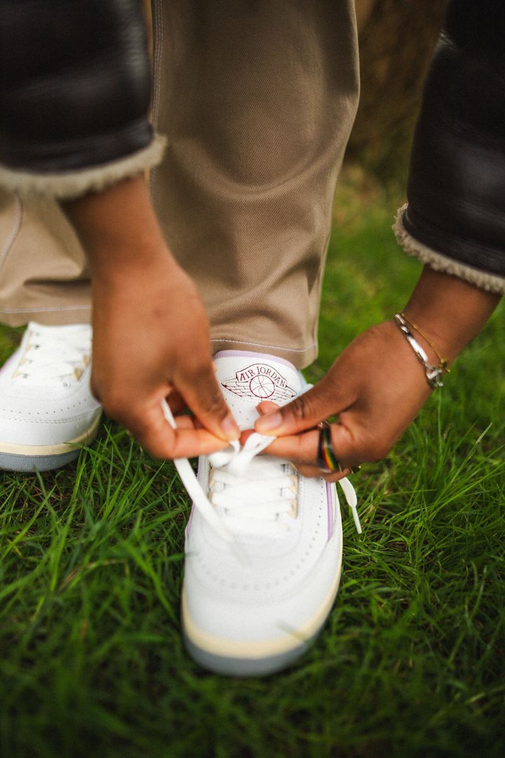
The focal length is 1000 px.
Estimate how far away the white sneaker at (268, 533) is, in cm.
58.6
